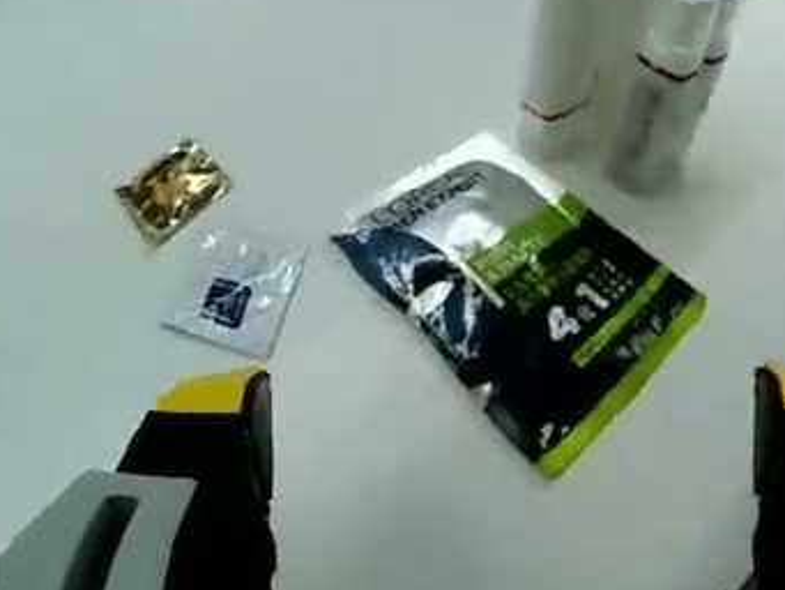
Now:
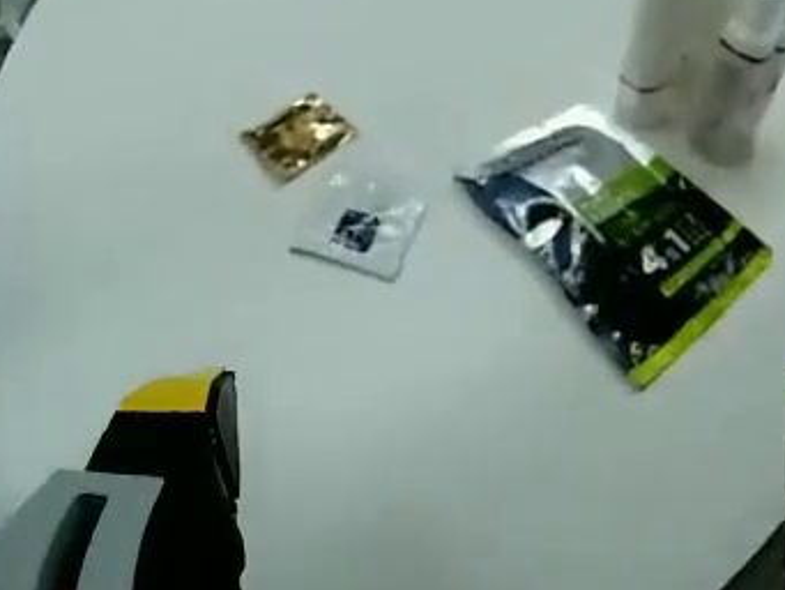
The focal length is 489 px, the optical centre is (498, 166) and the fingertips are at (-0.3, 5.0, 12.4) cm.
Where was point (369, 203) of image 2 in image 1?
[240, 269]
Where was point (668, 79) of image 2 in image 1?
[578, 103]
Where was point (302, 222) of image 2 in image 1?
[172, 293]
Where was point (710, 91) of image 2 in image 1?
[627, 113]
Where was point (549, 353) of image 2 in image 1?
[439, 445]
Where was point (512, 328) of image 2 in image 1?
[396, 416]
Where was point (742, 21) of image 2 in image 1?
[664, 32]
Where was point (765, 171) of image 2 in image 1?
[695, 202]
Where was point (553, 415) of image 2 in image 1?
[449, 517]
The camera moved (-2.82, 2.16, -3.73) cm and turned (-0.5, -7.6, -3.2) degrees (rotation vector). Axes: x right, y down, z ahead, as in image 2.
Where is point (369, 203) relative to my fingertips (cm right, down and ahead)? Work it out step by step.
Match in image 1: (240, 269)
Lens distortion: too large to triangulate
Estimated depth ≈ 26.2 cm
Right of the camera ≈ -7.1 cm
Down from the camera ≈ 2.0 cm
Offset = (right, down, depth) - fingertips = (-7.1, 2.0, 26.2) - (-0.3, 5.0, 12.4) = (-6.8, -3.0, 13.8) cm
Would closing now pinch that exact spot? no
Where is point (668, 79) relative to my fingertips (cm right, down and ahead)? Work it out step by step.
Match in image 1: (578, 103)
Lens distortion: too large to triangulate
Estimated depth ≈ 29.2 cm
Right of the camera ≈ 10.8 cm
Down from the camera ≈ -5.5 cm
Offset = (right, down, depth) - fingertips = (10.8, -5.5, 29.2) - (-0.3, 5.0, 12.4) = (11.1, -10.5, 16.8) cm
Would closing now pinch that exact spot? no
